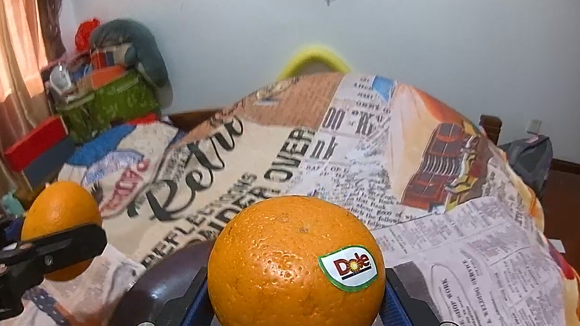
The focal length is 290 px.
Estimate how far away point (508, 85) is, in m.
1.062
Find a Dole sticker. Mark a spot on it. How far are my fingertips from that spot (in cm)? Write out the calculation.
Where the fingertips would meet: at (297, 282), depth ≈ 12.9 cm
Dole sticker: at (349, 266), depth ≈ 8.3 cm
Ahead = object depth − fingertip depth = 8.3 − 12.9 = -4.6 cm
Right of the fingertips ≈ 1.5 cm
Down from the fingertips ≈ -1.7 cm
Straight-line distance = √(ahead² + right² + down²) = √((-4.6)² + 1.5² + (-1.7)²) = 5.1 cm
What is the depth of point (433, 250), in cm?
23.8
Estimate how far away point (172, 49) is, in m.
1.340
